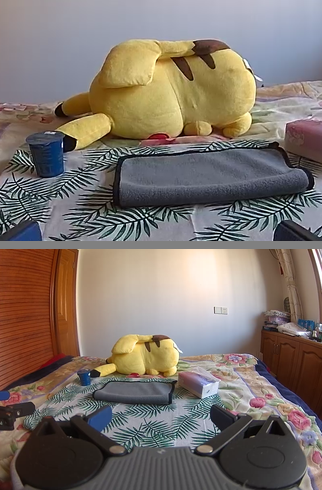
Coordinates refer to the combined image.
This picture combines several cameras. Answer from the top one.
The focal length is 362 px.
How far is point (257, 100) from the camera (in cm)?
105.1
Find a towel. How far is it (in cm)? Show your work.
Position in the image: (210, 175)
Endpoints: (113, 186), (301, 168)
Size in pixels = sqrt((301 - 113)**2 + (186 - 168)**2) = 189 px
Actual size ~ 28.2 cm
Depth = focal length * actual size / size in pixels = 362 * 28.2 / 189 = 54.0 cm
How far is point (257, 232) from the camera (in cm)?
42.7
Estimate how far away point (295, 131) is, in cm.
63.2
